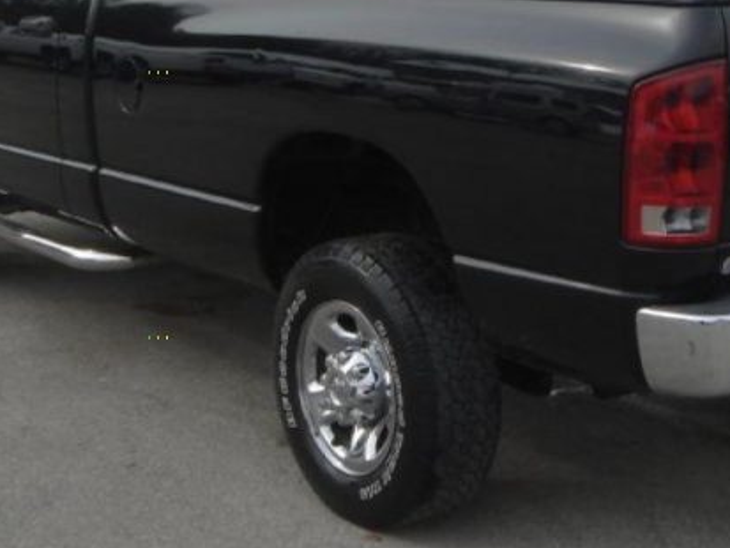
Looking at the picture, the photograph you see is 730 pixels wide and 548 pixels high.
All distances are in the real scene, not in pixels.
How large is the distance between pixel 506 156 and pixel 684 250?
1.69ft

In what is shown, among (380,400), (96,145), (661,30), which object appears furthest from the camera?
(96,145)

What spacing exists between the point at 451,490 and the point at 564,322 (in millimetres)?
705

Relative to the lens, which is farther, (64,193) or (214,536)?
(64,193)

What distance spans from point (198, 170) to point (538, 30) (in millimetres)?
1509

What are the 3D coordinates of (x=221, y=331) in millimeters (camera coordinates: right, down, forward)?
(-579, 233, 6309)

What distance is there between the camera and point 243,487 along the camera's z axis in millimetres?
4653

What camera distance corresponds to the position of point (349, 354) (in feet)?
14.0

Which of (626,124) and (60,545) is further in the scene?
(60,545)

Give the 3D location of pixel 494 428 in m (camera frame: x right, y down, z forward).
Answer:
(0.34, 0.41, 4.03)

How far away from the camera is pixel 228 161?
462 centimetres

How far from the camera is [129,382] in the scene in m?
5.70

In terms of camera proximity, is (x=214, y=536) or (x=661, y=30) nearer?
(x=661, y=30)

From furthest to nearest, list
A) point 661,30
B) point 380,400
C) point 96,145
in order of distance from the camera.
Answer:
point 96,145
point 380,400
point 661,30

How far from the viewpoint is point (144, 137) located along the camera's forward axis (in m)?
4.99

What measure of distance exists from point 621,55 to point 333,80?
1.01 m

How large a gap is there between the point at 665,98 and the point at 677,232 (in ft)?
0.98

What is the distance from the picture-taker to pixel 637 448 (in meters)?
4.89

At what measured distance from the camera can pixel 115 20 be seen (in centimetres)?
506

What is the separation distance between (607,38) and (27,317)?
3775mm

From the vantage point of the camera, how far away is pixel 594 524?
431 cm

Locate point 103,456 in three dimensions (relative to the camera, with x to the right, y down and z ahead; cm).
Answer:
(-82, 58, 493)

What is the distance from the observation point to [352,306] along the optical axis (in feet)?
13.6
